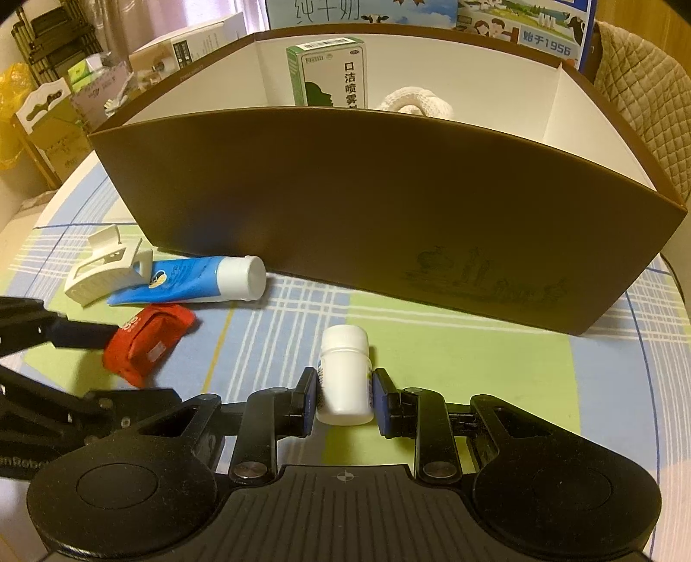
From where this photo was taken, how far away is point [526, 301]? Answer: The depth is 16 centimeters.
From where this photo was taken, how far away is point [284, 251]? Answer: The depth is 19 centimeters.
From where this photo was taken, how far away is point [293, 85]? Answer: The depth is 22 centimeters.
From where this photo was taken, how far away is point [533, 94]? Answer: The depth is 24 centimeters.
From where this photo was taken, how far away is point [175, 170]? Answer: The depth is 15 centimeters.
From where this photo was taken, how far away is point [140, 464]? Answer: The depth is 5 centimeters.
